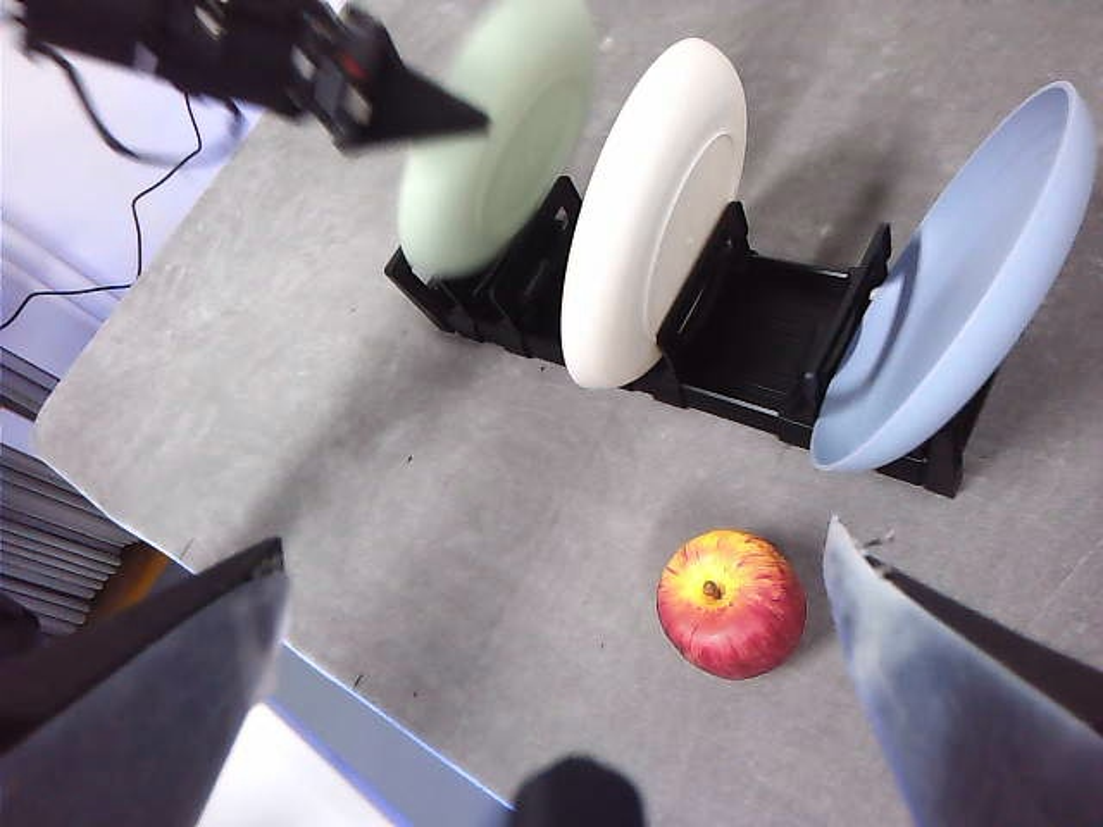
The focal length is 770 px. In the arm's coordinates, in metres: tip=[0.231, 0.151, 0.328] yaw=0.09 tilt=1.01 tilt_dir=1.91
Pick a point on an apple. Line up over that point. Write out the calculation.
Apple: at (733, 610)
Where the gripper would land: (799, 807)
Gap right in the image ≈ -0.010 m
Gap up in the image ≈ 0.076 m
Image right, in the arm's axes = (cos(yaw), sin(yaw)) = (cos(0.09), sin(0.09)) = (0.996, 0.090)
Image up, in the arm's axes = (-sin(yaw), cos(yaw)) = (-0.090, 0.996)
Move = gap right × image right + gap up × image up = -0.010 × (0.996, 0.090) + 0.076 × (-0.090, 0.996) = (-0.017, 0.075) m
Target = tip + move = (0.231, 0.151) + (-0.017, 0.075) = (0.214, 0.226) m
Length of the move = √((-0.017)² + 0.075²) = 0.077 m
Lined up already (within 0.02 m)? 0.077 ≥ 0.02, so no
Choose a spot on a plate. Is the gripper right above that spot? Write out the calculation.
Plate: at (667, 171)
Where the gripper would land: (799, 807)
Gap right in the image ≈ 0.002 m
Gap up in the image ≈ 0.245 m
Image right, in the arm's axes = (cos(yaw), sin(yaw)) = (cos(0.09), sin(0.09)) = (0.996, 0.090)
Image up, in the arm's axes = (-sin(yaw), cos(yaw)) = (-0.090, 0.996)
Move = gap right × image right + gap up × image up = 0.002 × (0.996, 0.090) + 0.245 × (-0.090, 0.996) = (-0.020, 0.244) m
Target = tip + move = (0.231, 0.151) + (-0.020, 0.244) = (0.211, 0.395) m
Length of the move = √((-0.020)² + 0.244²) = 0.245 m
Lined up (within 0.02 m)? 0.245 ≥ 0.02, so no
